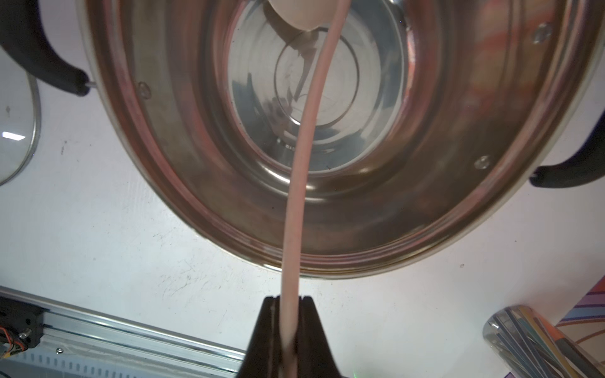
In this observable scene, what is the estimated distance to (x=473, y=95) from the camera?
154mm

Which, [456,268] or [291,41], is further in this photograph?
[456,268]

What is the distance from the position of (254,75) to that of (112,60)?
0.12m

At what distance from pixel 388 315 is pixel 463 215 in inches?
9.47

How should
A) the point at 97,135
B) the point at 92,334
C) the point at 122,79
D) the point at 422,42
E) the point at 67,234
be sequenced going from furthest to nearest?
the point at 92,334
the point at 67,234
the point at 97,135
the point at 422,42
the point at 122,79

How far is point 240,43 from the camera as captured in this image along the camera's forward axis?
207 millimetres

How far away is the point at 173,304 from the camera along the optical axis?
1.003 feet

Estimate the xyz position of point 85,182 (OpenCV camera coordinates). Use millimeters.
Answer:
(-242, -7, 248)

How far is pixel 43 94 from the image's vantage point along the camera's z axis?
218 millimetres

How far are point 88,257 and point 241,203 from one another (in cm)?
26.2

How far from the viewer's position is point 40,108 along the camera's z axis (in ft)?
0.73

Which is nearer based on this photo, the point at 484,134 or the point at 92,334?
the point at 484,134

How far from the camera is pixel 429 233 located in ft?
0.48

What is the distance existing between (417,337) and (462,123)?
325 millimetres

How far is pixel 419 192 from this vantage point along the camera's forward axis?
0.553 feet

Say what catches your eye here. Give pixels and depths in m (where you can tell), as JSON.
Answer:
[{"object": "glass lid", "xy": [17, 131]}, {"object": "cream spoon", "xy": [301, 183], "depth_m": 0.094}, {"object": "shiny steel pot", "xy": [426, 164]}]

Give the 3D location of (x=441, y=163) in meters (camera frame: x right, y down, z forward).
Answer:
(0.119, -0.019, 0.168)

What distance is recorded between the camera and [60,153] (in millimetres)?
237
